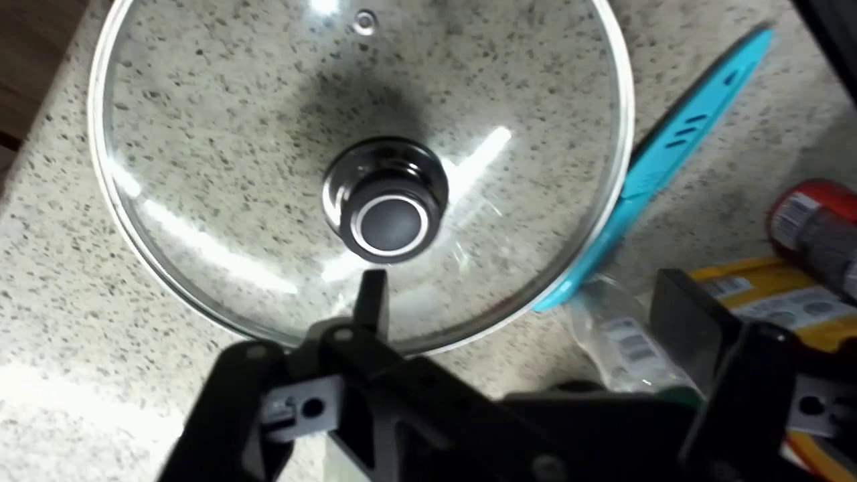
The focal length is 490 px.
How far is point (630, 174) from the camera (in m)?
0.278
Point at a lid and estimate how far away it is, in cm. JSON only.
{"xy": [335, 138], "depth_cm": 24.8}
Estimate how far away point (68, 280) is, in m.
0.269
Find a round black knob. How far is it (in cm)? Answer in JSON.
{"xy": [391, 209], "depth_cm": 21.0}
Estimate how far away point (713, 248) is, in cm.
33.3
